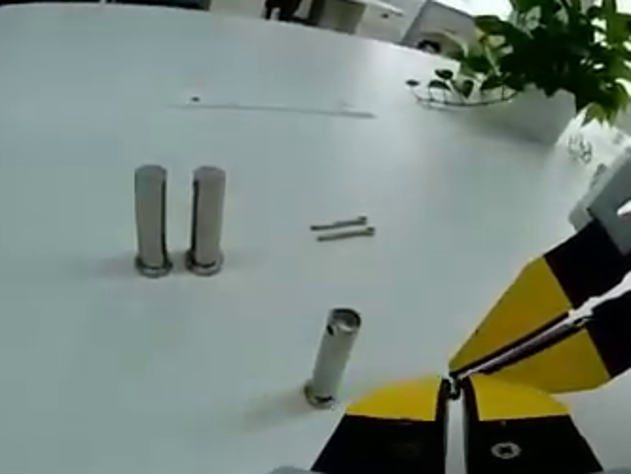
Estimate how far from the lens point (x=271, y=406) is.
Answer:
About 19.2 centimeters
Depth estimate for point (x=141, y=334), please.
Answer:
About 20.5 centimeters
Distance of point (x=245, y=129) relative to point (x=287, y=105)?
Answer:
About 11.1 centimeters
